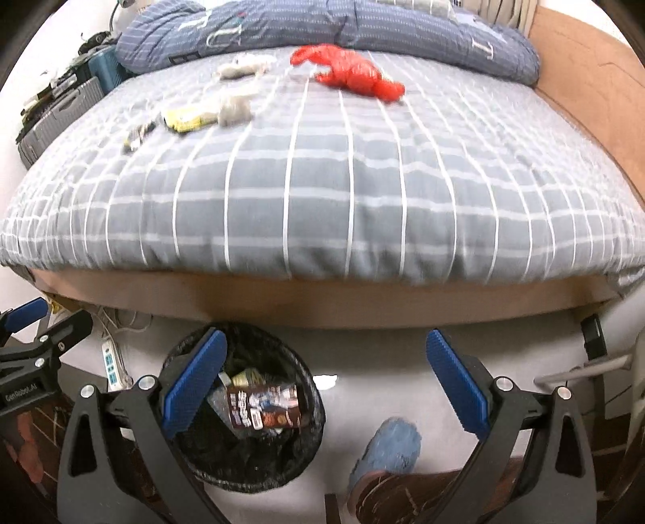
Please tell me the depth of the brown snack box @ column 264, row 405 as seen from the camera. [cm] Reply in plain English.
It's roughly 42.3 cm from the lens.
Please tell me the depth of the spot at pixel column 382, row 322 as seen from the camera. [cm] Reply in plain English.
It's about 36.6 cm away.
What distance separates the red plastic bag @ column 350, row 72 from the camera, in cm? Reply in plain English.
I'd say 26.5 cm.
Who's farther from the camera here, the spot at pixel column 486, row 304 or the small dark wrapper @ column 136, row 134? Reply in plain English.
The farther one is the spot at pixel column 486, row 304.
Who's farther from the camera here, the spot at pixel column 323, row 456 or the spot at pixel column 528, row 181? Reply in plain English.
It would be the spot at pixel column 323, row 456.
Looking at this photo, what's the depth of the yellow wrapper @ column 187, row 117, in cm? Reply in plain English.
The camera is 23.1 cm from the yellow wrapper @ column 187, row 117.
